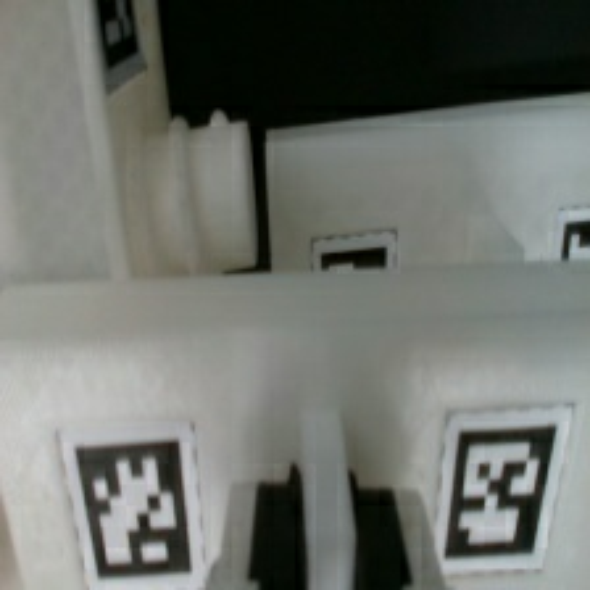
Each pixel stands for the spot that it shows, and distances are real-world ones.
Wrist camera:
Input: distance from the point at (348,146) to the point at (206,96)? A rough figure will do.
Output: about 4 centimetres
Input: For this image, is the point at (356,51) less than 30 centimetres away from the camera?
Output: yes
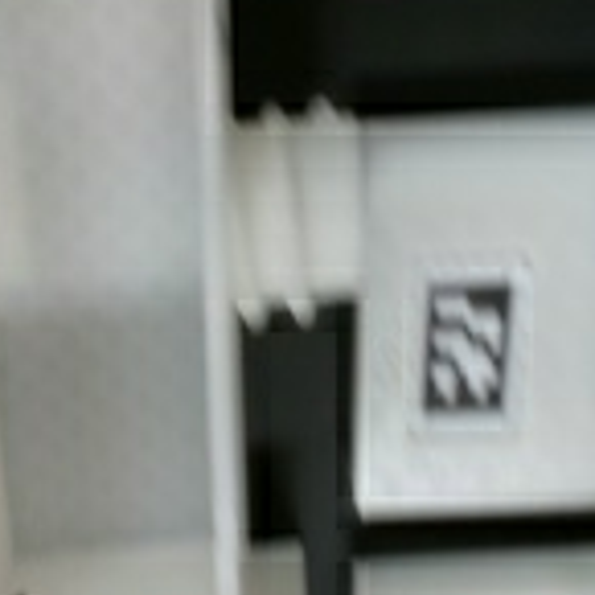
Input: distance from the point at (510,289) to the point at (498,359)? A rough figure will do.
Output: about 1 centimetre
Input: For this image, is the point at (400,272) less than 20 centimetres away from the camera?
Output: yes
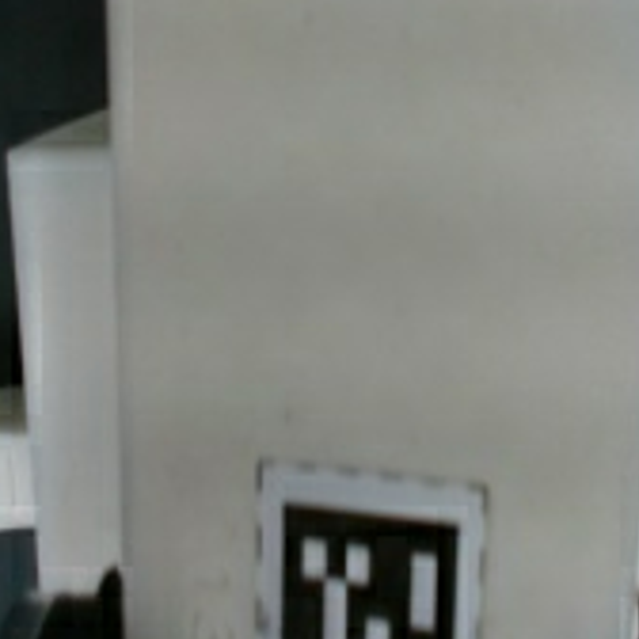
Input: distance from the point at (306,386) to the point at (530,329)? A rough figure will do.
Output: about 3 centimetres
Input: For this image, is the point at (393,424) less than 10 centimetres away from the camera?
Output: yes
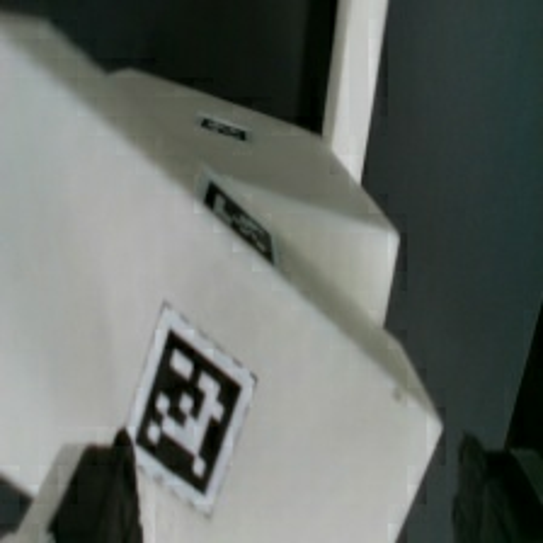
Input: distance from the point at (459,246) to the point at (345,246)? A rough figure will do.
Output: about 19 centimetres
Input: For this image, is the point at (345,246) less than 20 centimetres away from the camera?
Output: yes
